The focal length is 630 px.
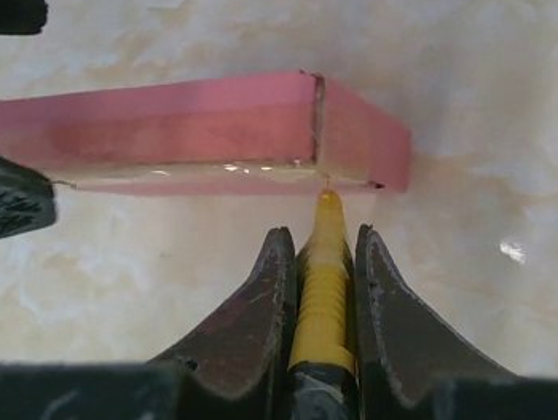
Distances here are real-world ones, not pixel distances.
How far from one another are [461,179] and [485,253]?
2.8 centimetres

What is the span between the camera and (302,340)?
98 millimetres

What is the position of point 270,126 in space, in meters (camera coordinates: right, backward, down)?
(-0.002, -0.165, -0.022)

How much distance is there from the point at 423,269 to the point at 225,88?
0.332 ft

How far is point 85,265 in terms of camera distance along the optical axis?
0.987ft

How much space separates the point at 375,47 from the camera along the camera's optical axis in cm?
24.2

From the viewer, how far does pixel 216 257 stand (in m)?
0.268

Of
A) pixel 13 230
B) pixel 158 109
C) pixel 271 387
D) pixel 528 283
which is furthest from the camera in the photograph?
pixel 528 283

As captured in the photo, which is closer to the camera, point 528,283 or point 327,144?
point 327,144

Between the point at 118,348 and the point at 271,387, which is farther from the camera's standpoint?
the point at 118,348

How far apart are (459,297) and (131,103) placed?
0.128 metres

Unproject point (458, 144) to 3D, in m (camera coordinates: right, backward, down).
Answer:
(0.066, -0.223, -0.024)

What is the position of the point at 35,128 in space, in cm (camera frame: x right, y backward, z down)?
(-7.7, -20.7, -2.6)

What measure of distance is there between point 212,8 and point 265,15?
0.028 meters

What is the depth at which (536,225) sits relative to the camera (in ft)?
0.682

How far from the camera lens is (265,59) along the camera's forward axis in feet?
0.871

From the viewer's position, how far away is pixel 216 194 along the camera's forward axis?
270mm

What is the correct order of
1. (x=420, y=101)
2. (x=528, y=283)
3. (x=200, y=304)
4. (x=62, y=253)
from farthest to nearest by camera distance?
(x=62, y=253)
(x=200, y=304)
(x=420, y=101)
(x=528, y=283)

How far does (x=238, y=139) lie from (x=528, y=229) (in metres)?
0.108

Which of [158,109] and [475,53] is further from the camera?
[475,53]

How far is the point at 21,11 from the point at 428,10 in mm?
142

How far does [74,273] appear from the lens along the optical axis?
0.304 metres

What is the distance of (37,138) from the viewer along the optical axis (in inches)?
8.09
